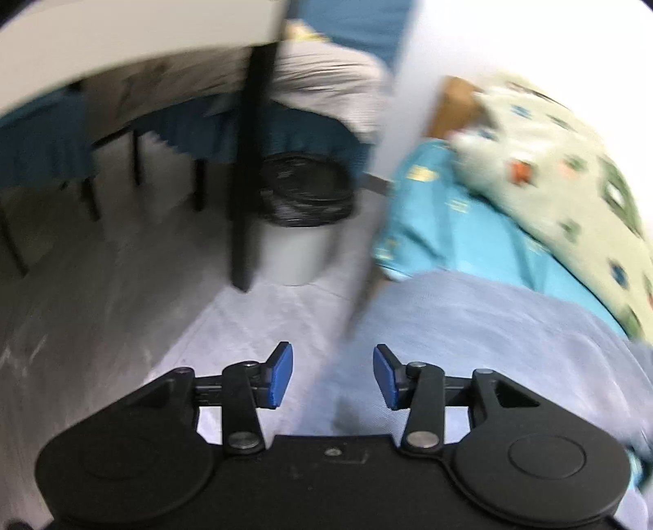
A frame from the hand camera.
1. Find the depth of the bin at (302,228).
611 mm
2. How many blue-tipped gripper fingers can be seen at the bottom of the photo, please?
Two fingers
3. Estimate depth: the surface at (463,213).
422 mm
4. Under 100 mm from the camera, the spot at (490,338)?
no
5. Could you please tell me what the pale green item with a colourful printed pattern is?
It is a pillow.
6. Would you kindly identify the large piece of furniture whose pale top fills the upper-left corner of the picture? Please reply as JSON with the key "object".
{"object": "table"}
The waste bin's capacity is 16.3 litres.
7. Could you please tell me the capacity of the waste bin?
The waste bin's capacity is 16.3 litres.
